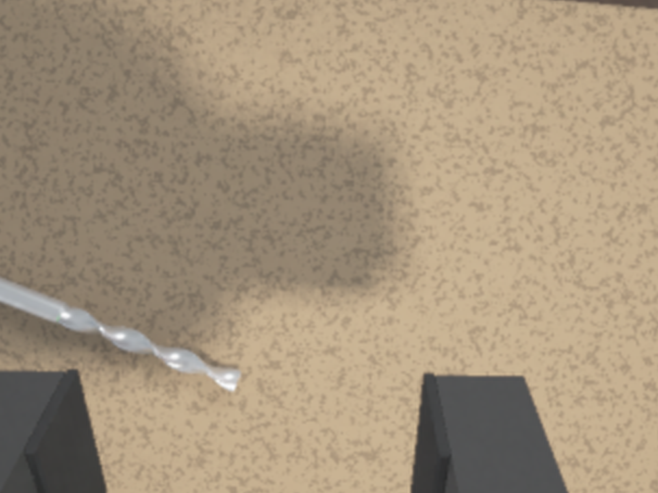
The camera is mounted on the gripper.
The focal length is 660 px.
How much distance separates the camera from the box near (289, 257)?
144 mm
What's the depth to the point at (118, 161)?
145 mm
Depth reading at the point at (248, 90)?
143 mm
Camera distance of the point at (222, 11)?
143 mm
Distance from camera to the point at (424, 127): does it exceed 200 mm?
No
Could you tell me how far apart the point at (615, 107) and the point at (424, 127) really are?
40 mm
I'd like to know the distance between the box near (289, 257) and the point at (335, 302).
14 mm
